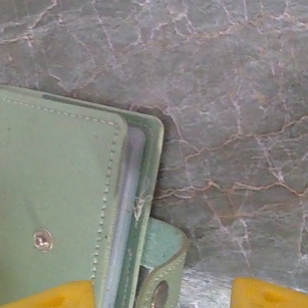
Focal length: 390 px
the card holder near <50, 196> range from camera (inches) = 5.8
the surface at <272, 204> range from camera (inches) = 5.8
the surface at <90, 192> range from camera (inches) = 5.5
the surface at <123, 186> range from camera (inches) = 5.7
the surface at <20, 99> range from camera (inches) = 5.9
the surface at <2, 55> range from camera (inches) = 7.1
